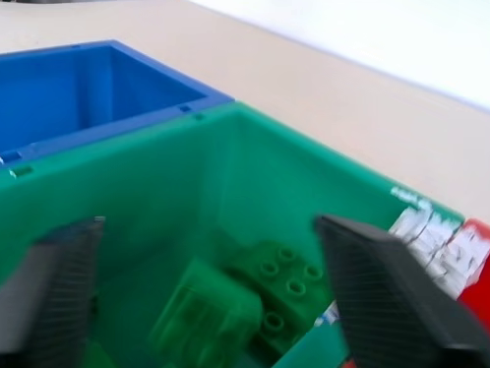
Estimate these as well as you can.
- depth of the green block @ (x=210, y=320) (centimeters): 16.1
- the green block @ (x=210, y=320) est. width (centimeters): 3.7
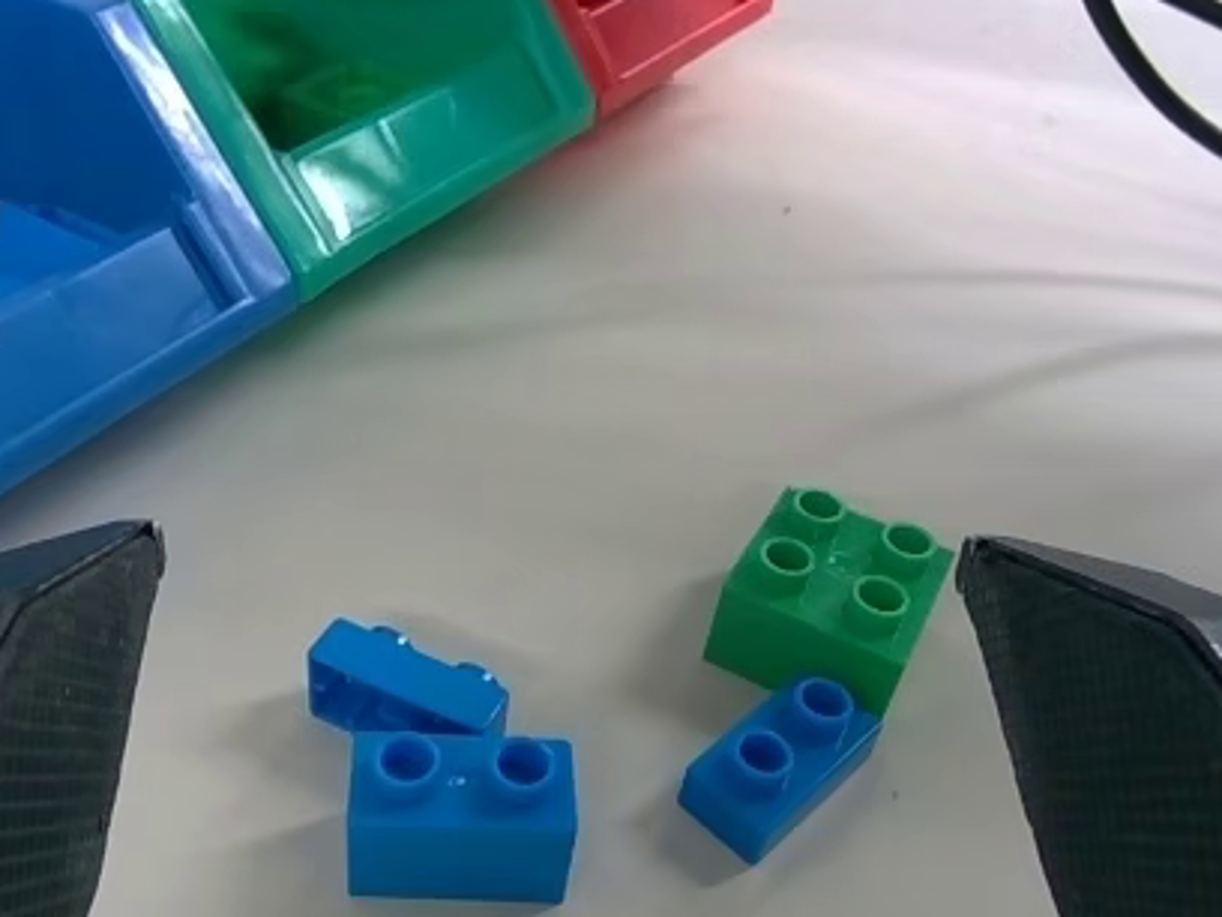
- depth of the small blue block @ (x=753, y=789) (centimeters): 17.4
- the small blue block @ (x=753, y=789) est. width (centimeters): 1.6
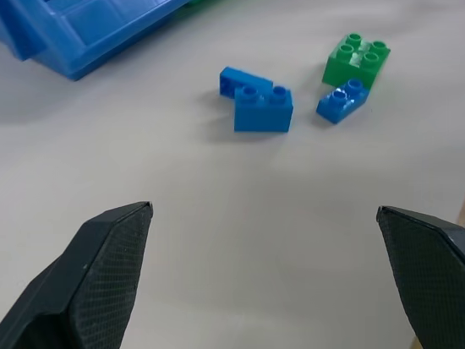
- depth of the green block @ (x=358, y=57) (centimeters): 21.4
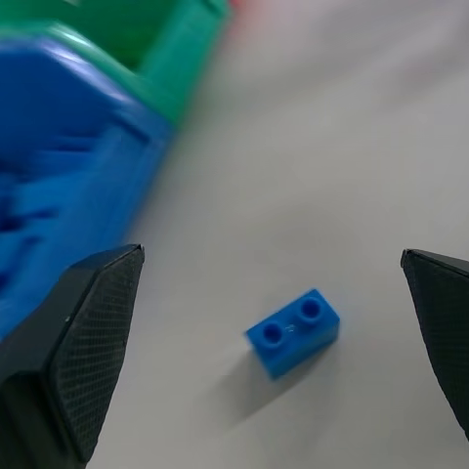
- depth of the small blue block @ (x=306, y=326) (centimeters): 14.0
